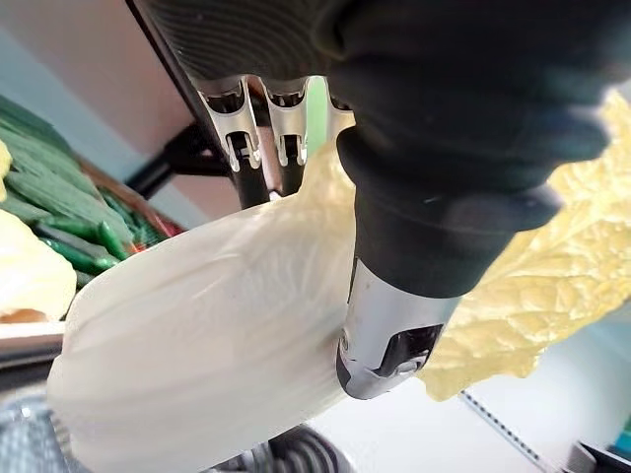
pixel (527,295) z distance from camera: 0.108 m.
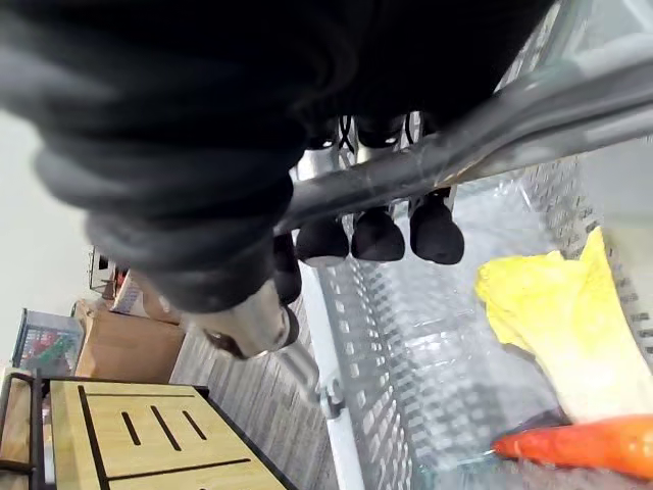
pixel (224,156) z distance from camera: 0.052 m.
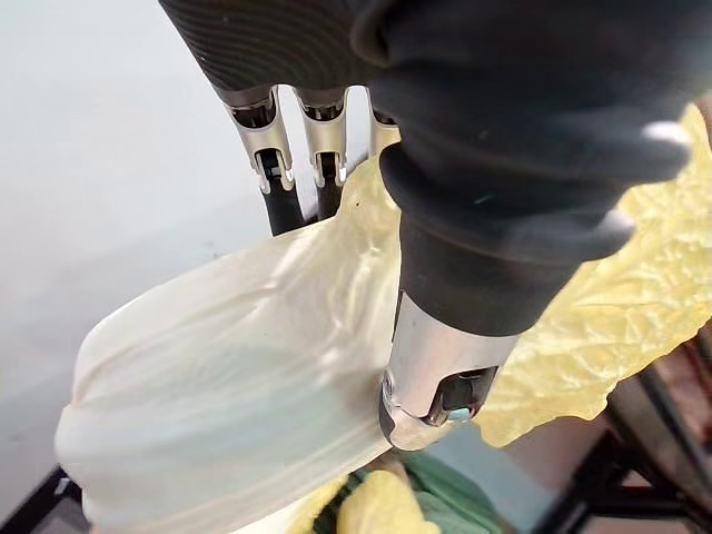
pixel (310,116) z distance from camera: 0.140 m.
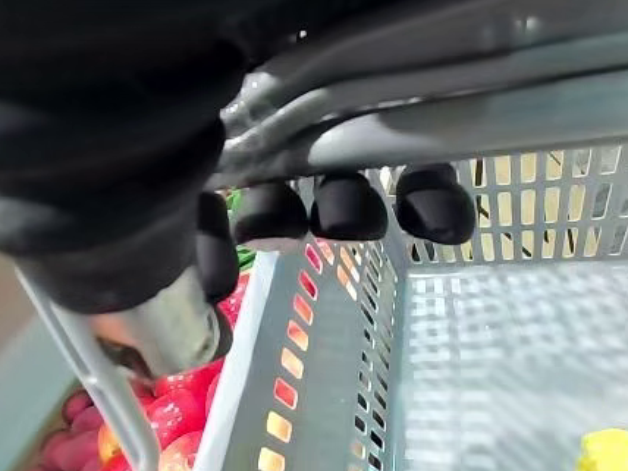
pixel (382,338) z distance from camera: 0.313 m.
